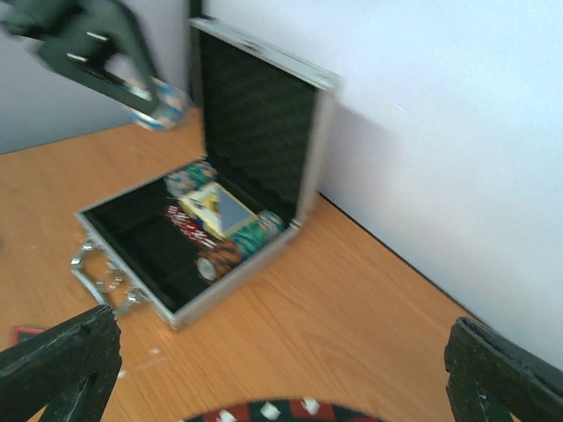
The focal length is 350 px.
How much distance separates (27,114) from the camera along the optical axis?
22.99 inches

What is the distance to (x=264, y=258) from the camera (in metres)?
0.447

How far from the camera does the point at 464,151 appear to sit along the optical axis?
1.309ft

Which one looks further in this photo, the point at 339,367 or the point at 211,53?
the point at 211,53

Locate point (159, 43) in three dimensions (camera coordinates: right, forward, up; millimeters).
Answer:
(-238, 669, 325)

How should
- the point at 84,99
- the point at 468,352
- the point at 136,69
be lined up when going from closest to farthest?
the point at 468,352 < the point at 136,69 < the point at 84,99

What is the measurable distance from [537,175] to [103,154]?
60.8 centimetres

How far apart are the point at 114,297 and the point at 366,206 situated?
1.236 feet

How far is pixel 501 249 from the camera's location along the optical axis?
41.2 centimetres

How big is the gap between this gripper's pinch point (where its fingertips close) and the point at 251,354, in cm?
30.5

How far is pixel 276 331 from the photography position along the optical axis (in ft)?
1.302

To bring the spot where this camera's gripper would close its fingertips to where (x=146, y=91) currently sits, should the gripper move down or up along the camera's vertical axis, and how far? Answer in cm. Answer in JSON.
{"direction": "up", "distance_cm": 12.3}

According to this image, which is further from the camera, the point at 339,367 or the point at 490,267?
the point at 490,267

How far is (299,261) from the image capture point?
476mm

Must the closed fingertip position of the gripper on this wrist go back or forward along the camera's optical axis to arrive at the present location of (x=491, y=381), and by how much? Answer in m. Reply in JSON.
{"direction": "back", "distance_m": 0.020}

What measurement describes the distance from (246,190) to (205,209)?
0.068 metres

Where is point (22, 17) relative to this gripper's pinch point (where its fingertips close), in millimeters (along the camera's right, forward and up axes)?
(-167, 122, 155)

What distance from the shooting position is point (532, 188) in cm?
36.2

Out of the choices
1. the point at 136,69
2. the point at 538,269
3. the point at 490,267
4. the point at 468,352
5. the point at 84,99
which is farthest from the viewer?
the point at 84,99

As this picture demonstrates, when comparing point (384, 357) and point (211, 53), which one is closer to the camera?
point (384, 357)

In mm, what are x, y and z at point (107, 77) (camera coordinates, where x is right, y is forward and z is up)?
(-142, 279, 108)

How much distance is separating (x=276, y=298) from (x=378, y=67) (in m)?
0.321

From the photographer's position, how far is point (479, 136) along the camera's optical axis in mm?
380

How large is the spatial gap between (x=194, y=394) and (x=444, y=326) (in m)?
0.312

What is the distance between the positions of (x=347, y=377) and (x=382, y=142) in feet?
0.998

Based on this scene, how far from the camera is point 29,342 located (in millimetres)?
69

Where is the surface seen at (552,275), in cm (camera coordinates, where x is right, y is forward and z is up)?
(30.4, 38.1, -7.4)
